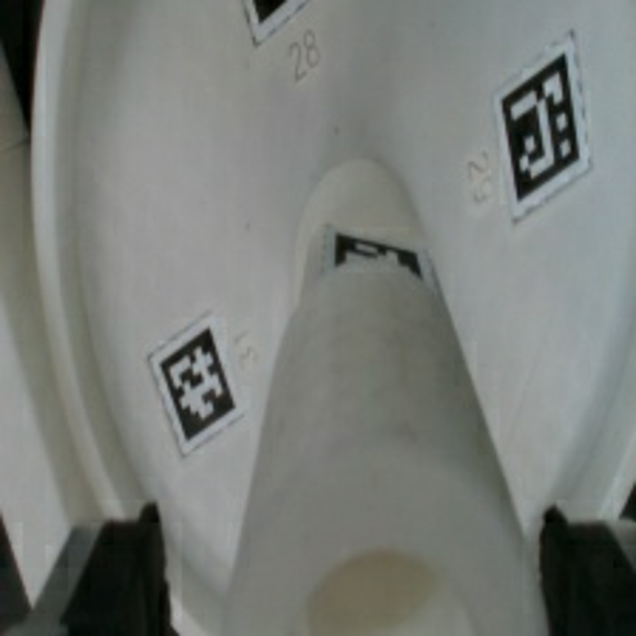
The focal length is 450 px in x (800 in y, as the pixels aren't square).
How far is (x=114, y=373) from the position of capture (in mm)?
161

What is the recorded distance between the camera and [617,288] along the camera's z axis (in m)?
0.151

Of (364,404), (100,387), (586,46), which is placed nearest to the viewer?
(364,404)

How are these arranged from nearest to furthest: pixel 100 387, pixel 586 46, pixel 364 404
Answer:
pixel 364 404, pixel 586 46, pixel 100 387

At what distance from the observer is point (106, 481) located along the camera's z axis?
156 mm

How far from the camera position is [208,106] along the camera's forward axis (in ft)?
0.465

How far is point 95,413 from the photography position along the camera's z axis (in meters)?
0.155

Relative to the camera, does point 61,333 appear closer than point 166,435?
Yes

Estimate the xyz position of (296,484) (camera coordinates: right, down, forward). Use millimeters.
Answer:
(-3, 12, 54)

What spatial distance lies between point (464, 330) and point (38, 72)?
5.47 inches

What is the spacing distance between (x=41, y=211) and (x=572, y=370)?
176 mm

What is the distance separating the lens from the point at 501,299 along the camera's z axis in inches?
6.03

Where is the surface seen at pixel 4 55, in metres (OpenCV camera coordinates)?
(-0.100, -0.046, 0.140)

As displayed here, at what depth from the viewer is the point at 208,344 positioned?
0.521 ft

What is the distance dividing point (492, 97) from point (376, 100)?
3.6 centimetres

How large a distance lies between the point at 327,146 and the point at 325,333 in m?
0.077

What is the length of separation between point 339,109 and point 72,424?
10.6 centimetres

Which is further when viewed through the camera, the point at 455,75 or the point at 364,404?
the point at 455,75

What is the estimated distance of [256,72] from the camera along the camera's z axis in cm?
14.0

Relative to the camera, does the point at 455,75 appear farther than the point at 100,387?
No

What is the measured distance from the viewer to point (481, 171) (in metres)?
0.144

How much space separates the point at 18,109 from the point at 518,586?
16.1cm

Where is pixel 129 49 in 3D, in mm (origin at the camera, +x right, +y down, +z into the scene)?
(-59, -45, 138)
